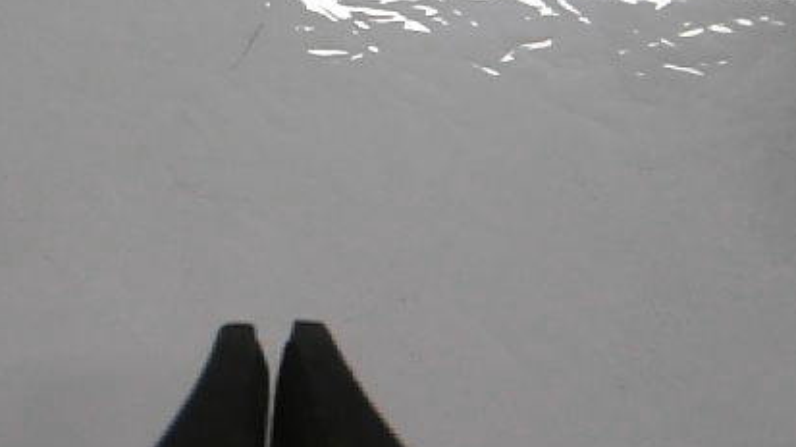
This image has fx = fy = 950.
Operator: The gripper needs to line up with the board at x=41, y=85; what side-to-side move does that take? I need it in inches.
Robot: left: 2.6
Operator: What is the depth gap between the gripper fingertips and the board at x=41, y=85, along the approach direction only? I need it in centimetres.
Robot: 17.2
